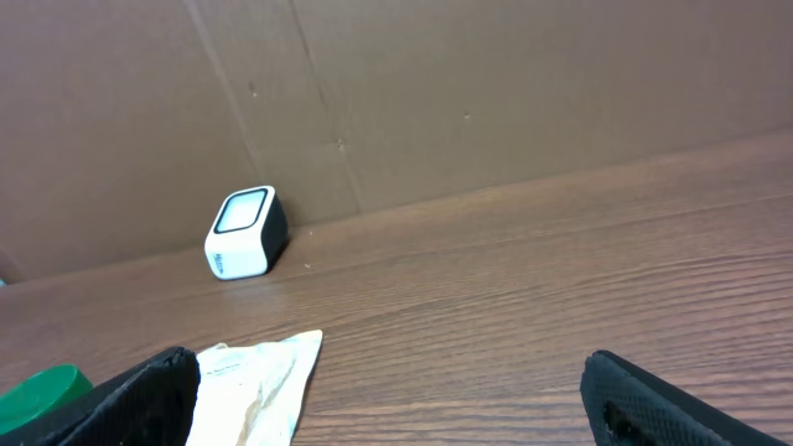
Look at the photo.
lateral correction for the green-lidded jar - Left: 254 millimeters
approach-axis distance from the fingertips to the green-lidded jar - 150 millimeters
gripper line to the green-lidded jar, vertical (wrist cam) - Down: 166 millimeters
